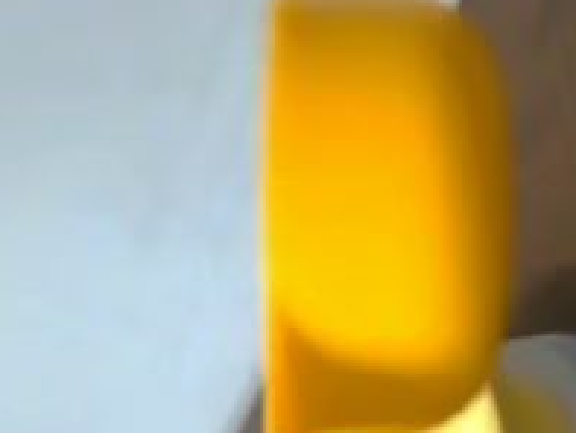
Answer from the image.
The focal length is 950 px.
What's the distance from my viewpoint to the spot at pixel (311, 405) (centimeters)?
9.6 cm
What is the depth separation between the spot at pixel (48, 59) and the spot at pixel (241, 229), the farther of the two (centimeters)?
10.7 cm
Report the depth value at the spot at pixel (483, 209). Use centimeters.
10.1 cm
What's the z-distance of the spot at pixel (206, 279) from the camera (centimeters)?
76.6 cm
